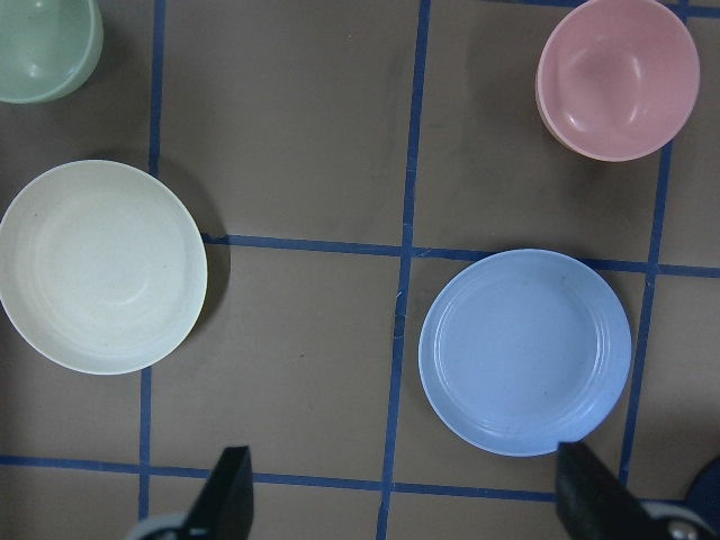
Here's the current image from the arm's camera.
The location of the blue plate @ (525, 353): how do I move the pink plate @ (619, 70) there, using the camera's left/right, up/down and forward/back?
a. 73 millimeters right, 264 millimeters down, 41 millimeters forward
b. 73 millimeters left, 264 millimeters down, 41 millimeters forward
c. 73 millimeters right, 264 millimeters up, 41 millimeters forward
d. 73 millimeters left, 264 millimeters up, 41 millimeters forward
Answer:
b. 73 millimeters left, 264 millimeters down, 41 millimeters forward
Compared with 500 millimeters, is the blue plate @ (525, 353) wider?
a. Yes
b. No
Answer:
b. No
